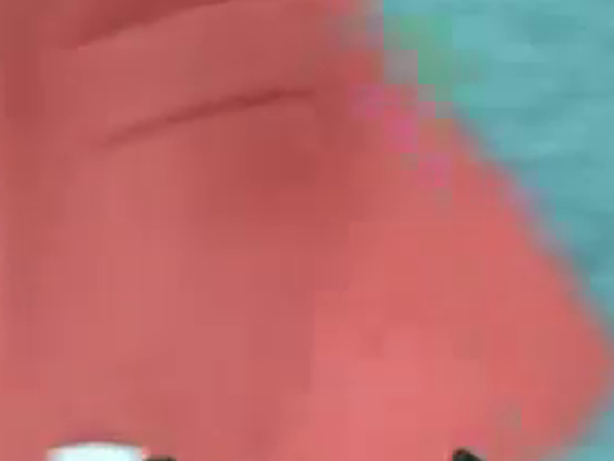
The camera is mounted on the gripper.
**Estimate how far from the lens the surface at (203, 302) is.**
21.7 centimeters.

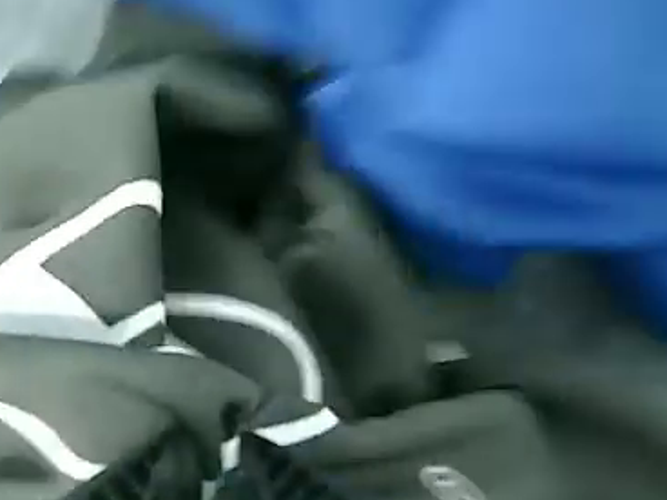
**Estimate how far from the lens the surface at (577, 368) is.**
23.9 centimeters.

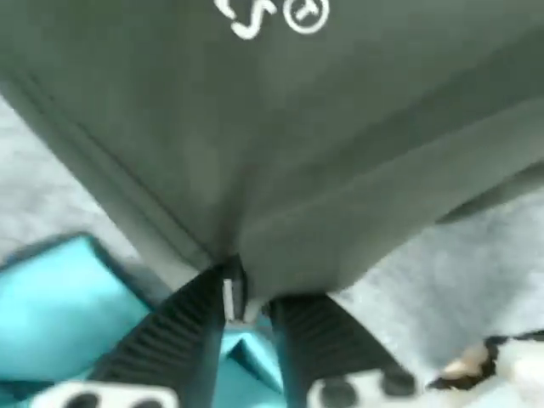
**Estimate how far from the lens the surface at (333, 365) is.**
8.4 centimeters.

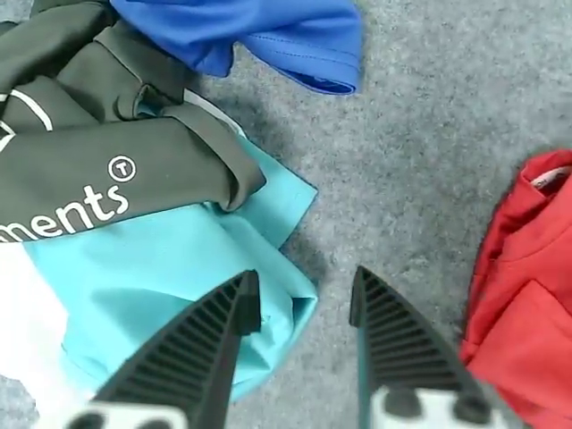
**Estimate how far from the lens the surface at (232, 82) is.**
27.4 centimeters.

